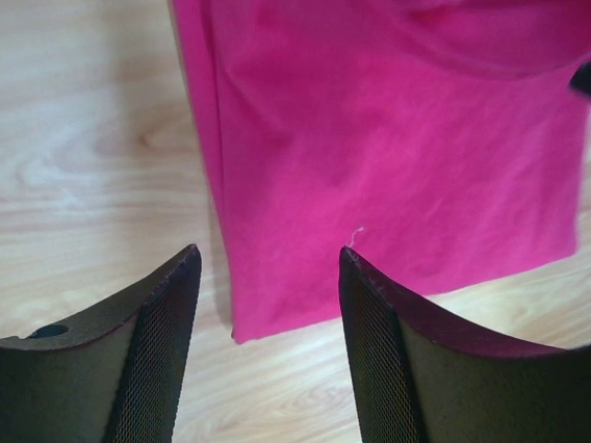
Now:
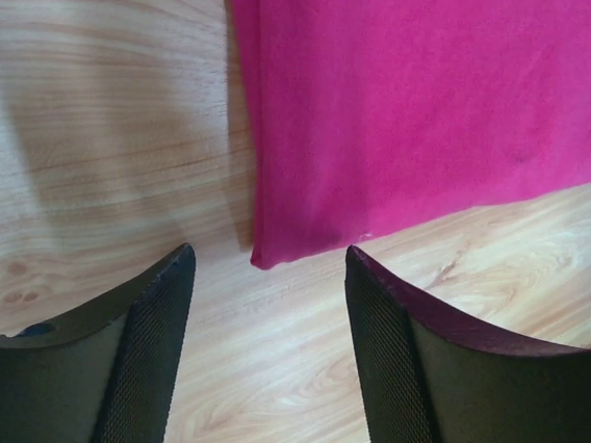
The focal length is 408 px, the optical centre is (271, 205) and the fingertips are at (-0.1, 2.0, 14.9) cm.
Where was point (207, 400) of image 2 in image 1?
[219, 410]
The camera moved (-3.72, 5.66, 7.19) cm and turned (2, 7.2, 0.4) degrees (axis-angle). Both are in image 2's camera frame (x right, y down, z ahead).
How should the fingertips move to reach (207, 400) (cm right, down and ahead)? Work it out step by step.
Match in image 1: (219, 410)
Lens distortion: small
Without the rotation = (219, 410) rotated by (-2, -7.2, -0.4) degrees = (166, 434)
Disparity in x = 166 − 207 = -41 px
Pixels from centre = 166 − 271 = -105 px
Depth = (focal length × move right − pixels from centre × move ahead) / disparity = (408 × (-3.72) − (-105) × 7.19) / (-41) = (-1517.76 − (-754.95)) / (-41) = -762.81 / (-41) = 18.6 cm
Right of the camera = (x − centre x) × depth / focal length = (207 − 271) × 18.6 / 408 = -2.9 cm
Down from the camera = (y − centre y) × depth / focal length = (400 − 205) × 18.6 / 408 = 8.9 cm
From the fingertips = (right, down, depth) − fingertips = (-2.9, 8.9, 18.6) − (-0.1, 2.0, 14.9) = (-2.8, 6.9, 3.7) cm
Would closing now pinch that exact spot? no
